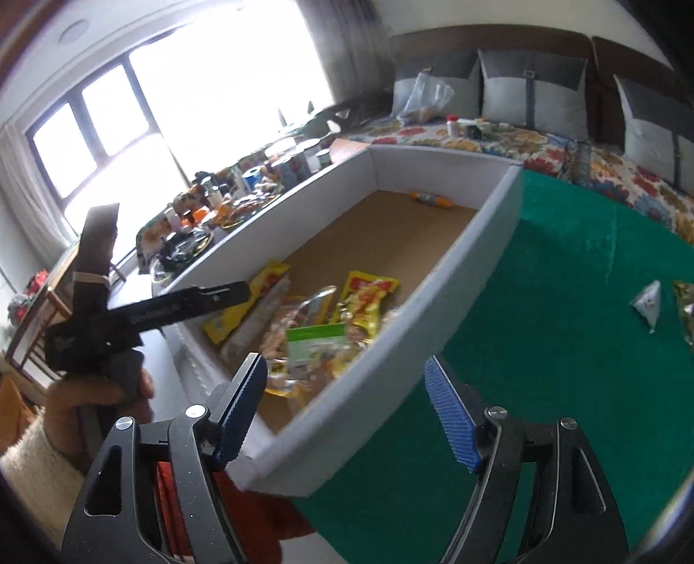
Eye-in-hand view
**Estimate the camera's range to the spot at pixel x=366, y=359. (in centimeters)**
17.7 centimeters

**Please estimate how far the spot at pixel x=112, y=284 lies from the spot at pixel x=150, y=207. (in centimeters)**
90.7 centimeters

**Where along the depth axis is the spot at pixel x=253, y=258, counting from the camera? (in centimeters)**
41.6 centimeters

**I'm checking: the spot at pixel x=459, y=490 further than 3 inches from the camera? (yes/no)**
Yes

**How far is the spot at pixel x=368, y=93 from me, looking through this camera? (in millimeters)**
1470 millimeters

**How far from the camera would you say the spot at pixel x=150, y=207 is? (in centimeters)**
217.6 centimeters

